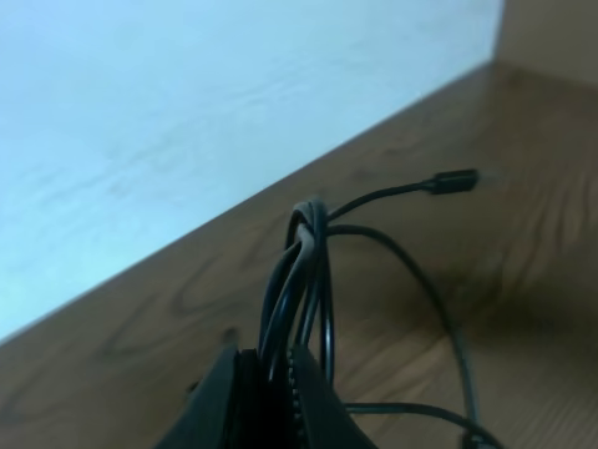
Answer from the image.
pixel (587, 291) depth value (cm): 45.1
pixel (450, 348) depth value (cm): 41.5
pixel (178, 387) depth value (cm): 40.3
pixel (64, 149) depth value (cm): 40.4
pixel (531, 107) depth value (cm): 72.4
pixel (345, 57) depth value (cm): 60.4
